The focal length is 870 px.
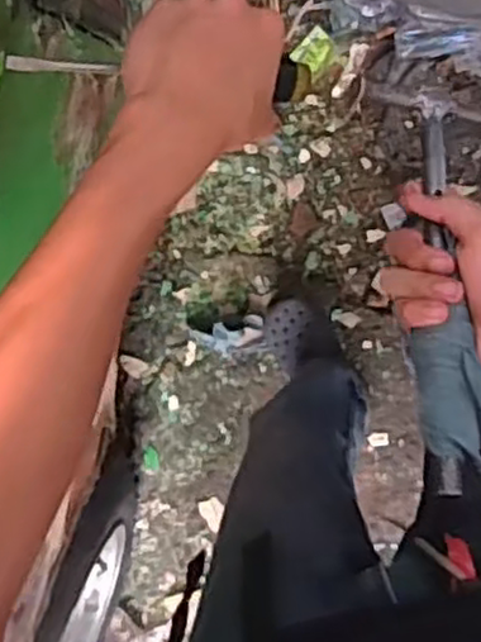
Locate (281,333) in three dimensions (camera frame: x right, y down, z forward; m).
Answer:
(0.060, 0.015, 1.294)

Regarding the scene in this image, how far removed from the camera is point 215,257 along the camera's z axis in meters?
1.356

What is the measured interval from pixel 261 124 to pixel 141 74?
74mm

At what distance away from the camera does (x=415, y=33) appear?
3.927 ft

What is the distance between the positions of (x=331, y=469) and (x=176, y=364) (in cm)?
47.5

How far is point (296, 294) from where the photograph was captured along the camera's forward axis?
1343 mm

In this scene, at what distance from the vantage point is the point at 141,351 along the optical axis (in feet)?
4.570

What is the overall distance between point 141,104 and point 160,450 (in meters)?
1.043

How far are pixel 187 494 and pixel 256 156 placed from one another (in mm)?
549

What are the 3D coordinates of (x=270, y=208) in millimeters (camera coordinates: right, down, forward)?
(46, -177, 1336)

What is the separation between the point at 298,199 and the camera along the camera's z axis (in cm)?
132.9

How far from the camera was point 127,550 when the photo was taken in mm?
1444

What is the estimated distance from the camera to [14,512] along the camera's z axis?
14.66 inches

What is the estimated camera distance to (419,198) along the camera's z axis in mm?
508

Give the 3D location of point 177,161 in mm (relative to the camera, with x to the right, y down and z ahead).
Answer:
(-31, -80, 425)

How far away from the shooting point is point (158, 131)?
1.391 ft

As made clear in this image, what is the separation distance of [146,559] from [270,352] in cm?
39.9
